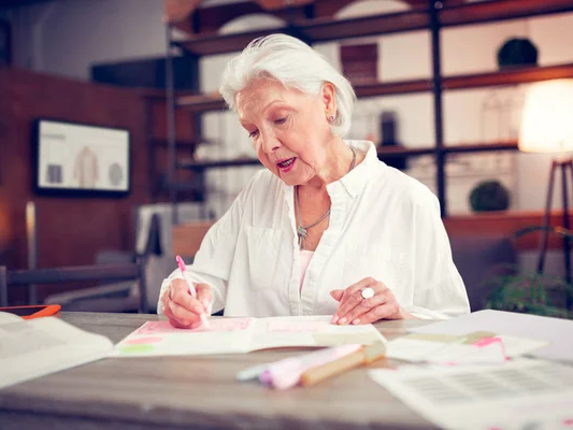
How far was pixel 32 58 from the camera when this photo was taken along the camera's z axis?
25.0 ft

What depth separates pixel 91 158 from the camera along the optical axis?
5933mm

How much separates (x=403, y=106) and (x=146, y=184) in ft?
10.6

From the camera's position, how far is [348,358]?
71 centimetres

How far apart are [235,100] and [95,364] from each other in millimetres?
813

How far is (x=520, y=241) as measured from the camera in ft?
11.5

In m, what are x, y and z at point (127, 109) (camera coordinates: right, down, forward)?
(-1.81, -1.21, 6.39)

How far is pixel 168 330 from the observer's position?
3.38 ft

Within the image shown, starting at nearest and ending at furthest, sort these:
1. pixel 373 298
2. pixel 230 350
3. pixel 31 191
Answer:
1. pixel 230 350
2. pixel 373 298
3. pixel 31 191

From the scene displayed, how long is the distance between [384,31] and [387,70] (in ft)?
9.86

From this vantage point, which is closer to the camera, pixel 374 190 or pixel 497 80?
pixel 374 190

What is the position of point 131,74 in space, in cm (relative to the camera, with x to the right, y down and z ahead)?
(-204, -185, 739)

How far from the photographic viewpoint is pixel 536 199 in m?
5.99

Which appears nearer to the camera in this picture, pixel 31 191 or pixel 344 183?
pixel 344 183

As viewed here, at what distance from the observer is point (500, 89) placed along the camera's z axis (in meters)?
6.23

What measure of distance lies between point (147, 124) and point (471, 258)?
494 centimetres

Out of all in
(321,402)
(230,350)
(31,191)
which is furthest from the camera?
(31,191)

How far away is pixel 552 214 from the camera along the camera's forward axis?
3417 mm

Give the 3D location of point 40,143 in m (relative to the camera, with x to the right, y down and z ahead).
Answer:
(-2.41, -0.70, 5.50)

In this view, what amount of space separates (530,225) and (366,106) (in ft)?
12.7

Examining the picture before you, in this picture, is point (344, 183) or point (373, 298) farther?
point (344, 183)

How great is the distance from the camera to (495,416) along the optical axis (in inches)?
20.9

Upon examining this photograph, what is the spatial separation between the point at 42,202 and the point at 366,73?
3484 millimetres
